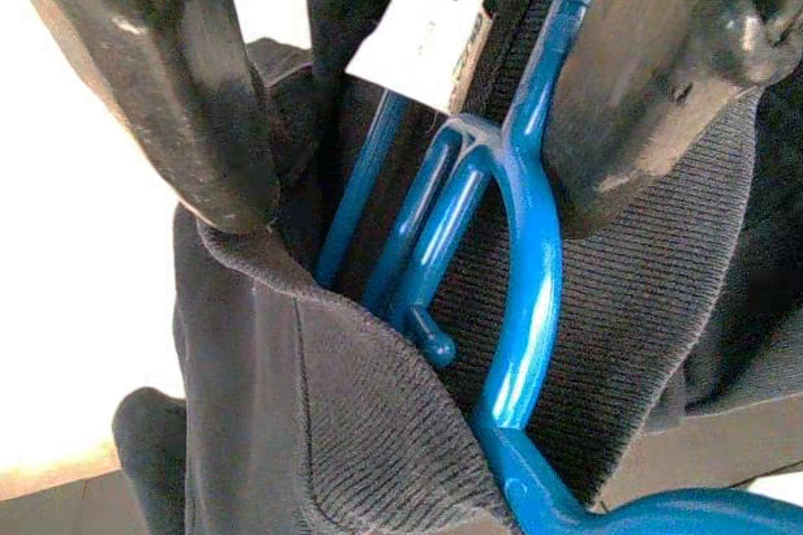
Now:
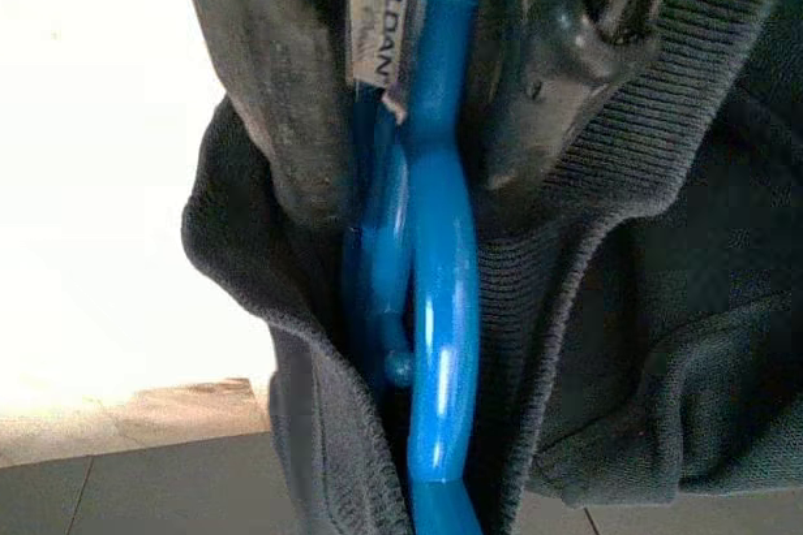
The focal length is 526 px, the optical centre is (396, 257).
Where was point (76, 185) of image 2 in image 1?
[20, 208]
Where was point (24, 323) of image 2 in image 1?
out of view
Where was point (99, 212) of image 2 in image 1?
[49, 234]
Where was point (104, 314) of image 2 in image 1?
[65, 338]
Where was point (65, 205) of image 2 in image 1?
[11, 229]
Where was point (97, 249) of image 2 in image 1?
[50, 272]
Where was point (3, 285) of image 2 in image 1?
out of view
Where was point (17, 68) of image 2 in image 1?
out of view
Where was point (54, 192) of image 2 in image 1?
out of view
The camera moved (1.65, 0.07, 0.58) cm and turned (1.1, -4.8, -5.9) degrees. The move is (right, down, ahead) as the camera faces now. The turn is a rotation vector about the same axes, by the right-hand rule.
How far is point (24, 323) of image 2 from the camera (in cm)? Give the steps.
In image 1: out of view, so can't triangulate
Depth by eye ~ 93.0 cm
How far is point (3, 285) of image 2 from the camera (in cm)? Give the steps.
In image 1: out of view, so can't triangulate
Depth by eye ~ 88.4 cm
